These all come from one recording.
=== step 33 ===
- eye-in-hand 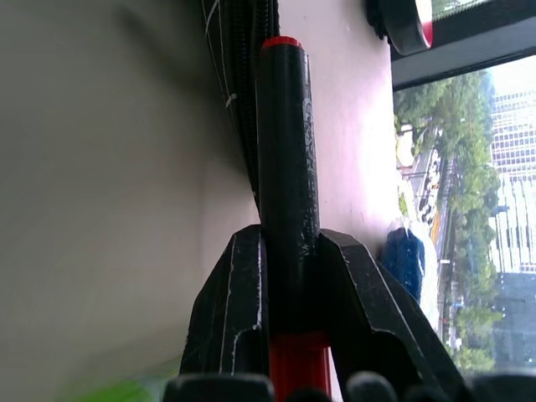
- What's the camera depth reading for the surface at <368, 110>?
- 53.3 cm.
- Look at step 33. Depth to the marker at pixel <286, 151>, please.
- 9.5 cm.
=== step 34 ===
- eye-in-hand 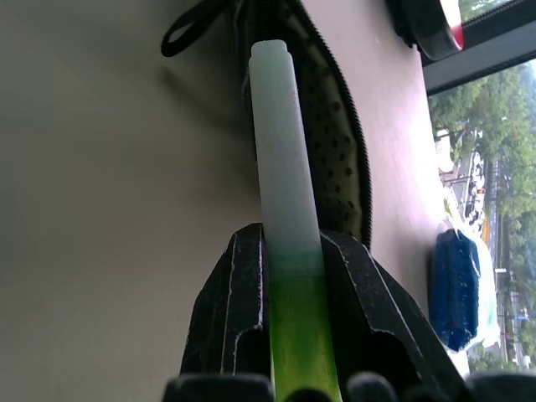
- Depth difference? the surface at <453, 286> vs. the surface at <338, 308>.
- 33.3 cm.
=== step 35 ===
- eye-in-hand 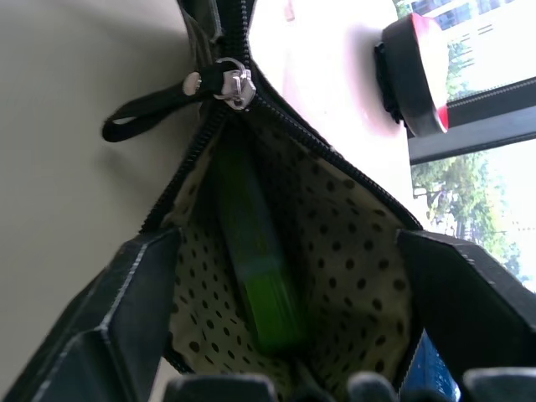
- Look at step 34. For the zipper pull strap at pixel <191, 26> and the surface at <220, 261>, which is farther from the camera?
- The zipper pull strap at pixel <191, 26>.
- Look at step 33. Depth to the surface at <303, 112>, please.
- 10.0 cm.
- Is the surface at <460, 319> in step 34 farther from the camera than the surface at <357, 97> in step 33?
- No.
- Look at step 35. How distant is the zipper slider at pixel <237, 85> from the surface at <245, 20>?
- 2.1 cm.
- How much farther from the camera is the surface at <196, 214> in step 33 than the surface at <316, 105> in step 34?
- 4.4 cm.
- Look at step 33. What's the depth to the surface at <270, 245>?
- 8.7 cm.
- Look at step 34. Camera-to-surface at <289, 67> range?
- 10.6 cm.
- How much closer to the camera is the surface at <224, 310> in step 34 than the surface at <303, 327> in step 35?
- 8.2 cm.
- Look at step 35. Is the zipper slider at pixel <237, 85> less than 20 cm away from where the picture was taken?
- Yes.
